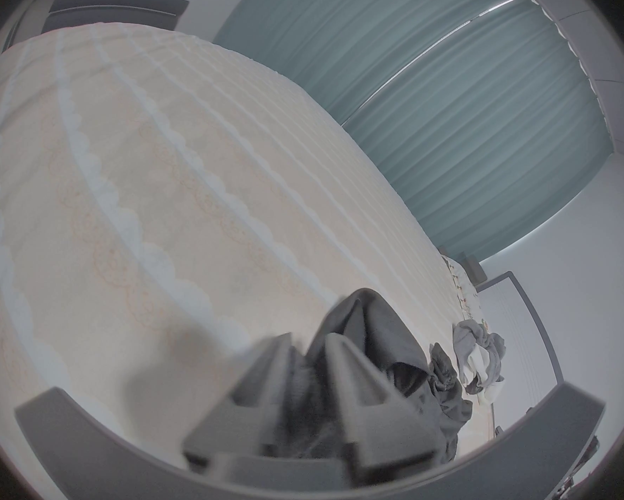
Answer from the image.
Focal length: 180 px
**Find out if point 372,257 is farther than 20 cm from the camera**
yep

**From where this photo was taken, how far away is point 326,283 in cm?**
about 16.4 cm

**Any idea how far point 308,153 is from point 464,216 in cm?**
about 158.0 cm

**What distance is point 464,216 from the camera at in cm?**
about 123.9 cm

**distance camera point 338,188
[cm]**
about 30.9 cm

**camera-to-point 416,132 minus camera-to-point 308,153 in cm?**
about 76.0 cm

